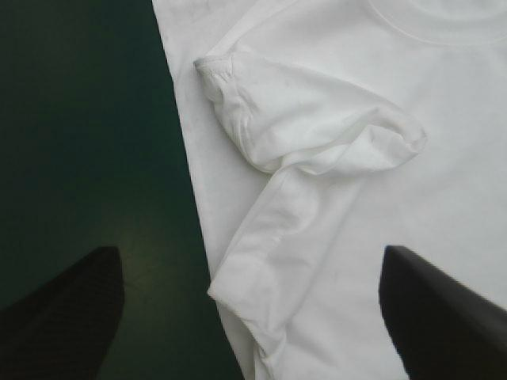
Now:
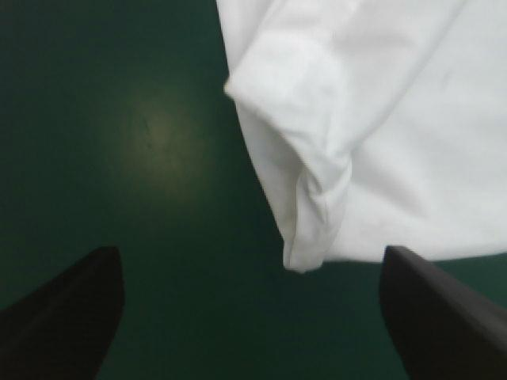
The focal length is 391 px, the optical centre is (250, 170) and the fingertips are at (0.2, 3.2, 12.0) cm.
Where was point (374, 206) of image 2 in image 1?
[303, 361]
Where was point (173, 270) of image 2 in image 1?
out of view
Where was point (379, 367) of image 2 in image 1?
out of view
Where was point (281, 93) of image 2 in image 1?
[240, 294]
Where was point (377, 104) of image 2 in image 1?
[295, 297]
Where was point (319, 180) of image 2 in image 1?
[265, 350]
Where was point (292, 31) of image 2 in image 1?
[245, 254]
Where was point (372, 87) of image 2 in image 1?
[291, 287]
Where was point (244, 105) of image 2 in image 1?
[219, 303]
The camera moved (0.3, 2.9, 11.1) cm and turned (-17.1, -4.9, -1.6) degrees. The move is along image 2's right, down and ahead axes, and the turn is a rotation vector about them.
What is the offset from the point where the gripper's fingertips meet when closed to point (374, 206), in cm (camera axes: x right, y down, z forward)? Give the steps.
Match in image 1: (303, 361)
Lens distortion: small
Without the rotation = (303, 361) rotated by (17.1, 4.9, 1.6) degrees = (328, 235)
Disparity in x = 328 - 374 = -46 px
Pixels from centre = 328 - 250 = 78 px
Depth = (focal length * move right - pixels from centre * move ahead) / disparity = (391 * 0.3 - 78 * 11.1) / (-46) = (117.3 - 865.8) / (-46) = -748.5 / (-46) = 16.3 cm
Right of the camera = (x - centre x) * depth / focal length = (374 - 250) * 16.3 / 391 = 5.2 cm
Down from the camera = (y - centre y) * depth / focal length = (206 - 170) * 16.3 / 391 = 1.5 cm
Offset = (right, down, depth) - fingertips = (5.2, 1.5, 16.3) - (0.2, 3.2, 12.0) = (5.0, -1.7, 4.3) cm
If I closed now, would that point be between the fingertips? no
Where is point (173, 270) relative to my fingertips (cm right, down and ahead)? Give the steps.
Match in image 1: out of view, so can't triangulate
Estimated depth ~ 20.3 cm
Right of the camera = (x - centre x) * depth / focal length = (173 - 250) * 20.3 / 391 = -4.0 cm
Down from the camera = (y - centre y) * depth / focal length = (270 - 170) * 20.3 / 391 = 5.2 cm
Offset = (right, down, depth) - fingertips = (-4.0, 5.2, 20.3) - (0.2, 3.2, 12.0) = (-4.2, 2.0, 8.3) cm
If I closed now, would that point be between the fingertips? no
